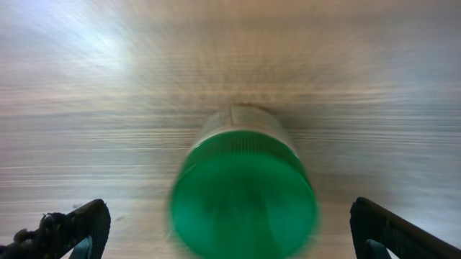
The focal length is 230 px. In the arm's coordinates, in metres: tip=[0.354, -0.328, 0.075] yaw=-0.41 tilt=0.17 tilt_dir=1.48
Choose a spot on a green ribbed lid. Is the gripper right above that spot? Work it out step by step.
Green ribbed lid: pixel (243, 211)
Spot straight below the gripper: (229, 212)
Error right in the image ≈ 0.006 m
Error up in the image ≈ 0.005 m
Image right, in the arm's axes = (cos(yaw), sin(yaw)) = (cos(-0.41), sin(-0.41)) = (0.917, -0.399)
Image up, in the arm's axes = (-sin(yaw), cos(yaw)) = (0.399, 0.917)
Move = error right · image right + error up · image up = 0.006 · (0.917, -0.399) + 0.005 · (0.399, 0.917) = (0.007, 0.002) m
Target = tip + move = (0.354, -0.328) + (0.007, 0.002) = (0.361, -0.326) m
Distance to move = √(0.007² + 0.002²) = 0.007 m
Lined up (within 0.02 m)? 0.007 < 0.02, so yes
